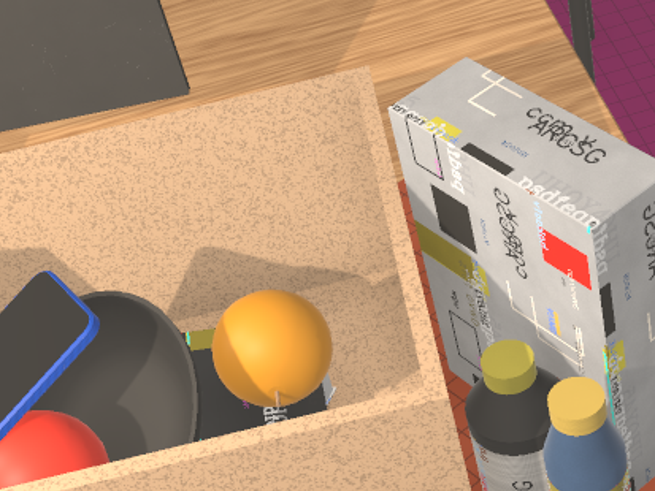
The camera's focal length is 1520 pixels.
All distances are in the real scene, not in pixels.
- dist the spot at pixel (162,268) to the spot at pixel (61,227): 3.0 inches.
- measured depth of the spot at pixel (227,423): 37.3 inches.
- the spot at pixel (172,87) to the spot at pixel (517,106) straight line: 12.5 inches.
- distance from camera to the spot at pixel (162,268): 41.8 inches.
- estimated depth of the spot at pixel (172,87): 42.2 inches.
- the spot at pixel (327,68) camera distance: 51.0 inches.
